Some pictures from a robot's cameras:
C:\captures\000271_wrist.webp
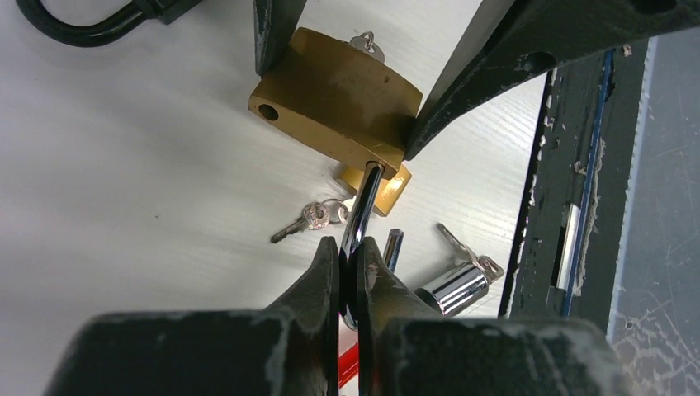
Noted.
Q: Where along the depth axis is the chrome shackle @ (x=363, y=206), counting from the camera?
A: 13.9cm
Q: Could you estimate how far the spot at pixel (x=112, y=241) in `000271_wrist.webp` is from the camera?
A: 15.9cm
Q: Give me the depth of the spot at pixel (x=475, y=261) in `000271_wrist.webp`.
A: 23.1cm
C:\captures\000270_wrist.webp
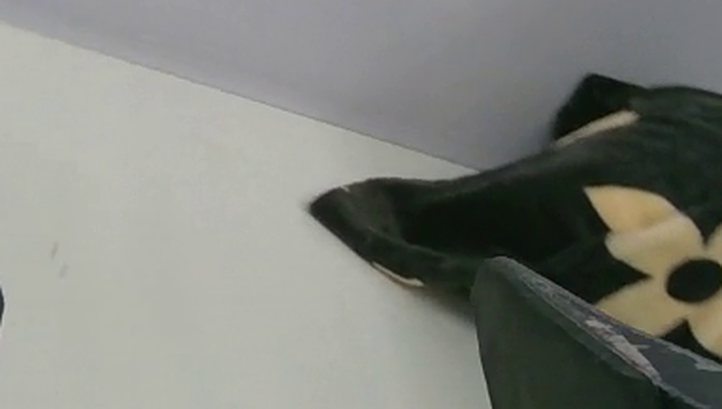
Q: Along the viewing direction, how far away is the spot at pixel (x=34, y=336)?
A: 40.0cm
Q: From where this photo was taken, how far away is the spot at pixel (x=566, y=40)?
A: 78.7cm
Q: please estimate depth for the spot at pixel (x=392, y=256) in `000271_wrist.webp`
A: 18.7cm
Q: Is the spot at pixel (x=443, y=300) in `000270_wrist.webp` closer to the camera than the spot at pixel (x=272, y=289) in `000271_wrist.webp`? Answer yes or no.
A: no
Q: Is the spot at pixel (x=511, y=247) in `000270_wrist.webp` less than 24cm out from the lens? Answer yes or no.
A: no
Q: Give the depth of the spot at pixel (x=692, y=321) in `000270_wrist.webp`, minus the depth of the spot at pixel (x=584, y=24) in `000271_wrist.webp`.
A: 46.6cm
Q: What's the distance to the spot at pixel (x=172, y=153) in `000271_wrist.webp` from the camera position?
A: 17.0cm
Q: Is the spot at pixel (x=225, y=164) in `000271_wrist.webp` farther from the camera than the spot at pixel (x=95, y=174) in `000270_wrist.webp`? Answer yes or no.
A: no
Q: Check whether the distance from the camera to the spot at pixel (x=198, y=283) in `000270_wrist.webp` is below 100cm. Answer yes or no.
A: yes
